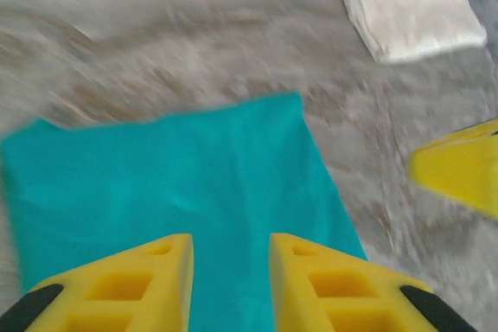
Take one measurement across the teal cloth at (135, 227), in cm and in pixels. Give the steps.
Physical size ~ 25.0 cm
Opposite edges: (16, 240), (342, 205)
Apparent size = sqrt((342 - 16)**2 + (240 - 205)**2) = 328 px
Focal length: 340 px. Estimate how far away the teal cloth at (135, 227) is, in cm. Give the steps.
Distance from the camera = focal length * physical size / apparent size = 340 * 25.0 / 328 = 25.9 cm
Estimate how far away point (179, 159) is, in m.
0.26
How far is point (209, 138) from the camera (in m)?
0.27
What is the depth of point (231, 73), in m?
0.32
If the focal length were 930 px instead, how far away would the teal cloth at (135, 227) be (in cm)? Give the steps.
Distance from the camera = focal length * physical size / apparent size = 930 * 25.0 / 328 = 70.9 cm
